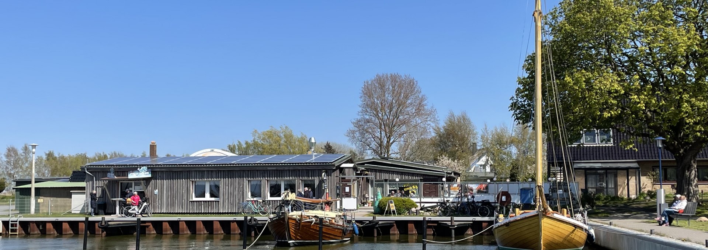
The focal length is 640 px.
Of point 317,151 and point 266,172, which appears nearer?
point 266,172

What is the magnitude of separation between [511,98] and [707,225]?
1251cm

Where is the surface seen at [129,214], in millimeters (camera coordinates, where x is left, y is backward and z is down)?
(10853, -31109, 4327)

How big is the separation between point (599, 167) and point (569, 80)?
16592mm

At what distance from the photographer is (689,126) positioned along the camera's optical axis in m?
25.7

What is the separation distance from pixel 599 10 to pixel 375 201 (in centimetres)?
1339

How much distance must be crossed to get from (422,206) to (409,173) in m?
5.85

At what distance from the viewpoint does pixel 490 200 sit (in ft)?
107

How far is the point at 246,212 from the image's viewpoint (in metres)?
31.6

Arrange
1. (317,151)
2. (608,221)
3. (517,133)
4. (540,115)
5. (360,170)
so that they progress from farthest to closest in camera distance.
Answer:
(317,151), (517,133), (360,170), (608,221), (540,115)

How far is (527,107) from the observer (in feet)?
102

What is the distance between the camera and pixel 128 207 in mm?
31297

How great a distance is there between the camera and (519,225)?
64.7 feet

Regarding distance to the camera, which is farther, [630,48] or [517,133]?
[517,133]

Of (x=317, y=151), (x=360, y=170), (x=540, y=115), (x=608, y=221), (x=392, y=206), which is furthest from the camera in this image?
(x=317, y=151)

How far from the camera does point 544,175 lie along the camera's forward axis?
5497 centimetres

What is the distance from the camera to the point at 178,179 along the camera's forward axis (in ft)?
108

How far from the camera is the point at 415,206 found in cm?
3084

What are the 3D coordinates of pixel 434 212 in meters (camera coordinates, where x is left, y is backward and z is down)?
(-3.83, -30.62, 4.17)

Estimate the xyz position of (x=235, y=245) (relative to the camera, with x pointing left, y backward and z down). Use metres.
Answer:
(4.68, -25.34, 4.73)

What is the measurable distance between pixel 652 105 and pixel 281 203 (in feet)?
50.7

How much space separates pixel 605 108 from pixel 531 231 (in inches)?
395

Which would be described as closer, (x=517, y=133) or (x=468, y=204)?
(x=468, y=204)
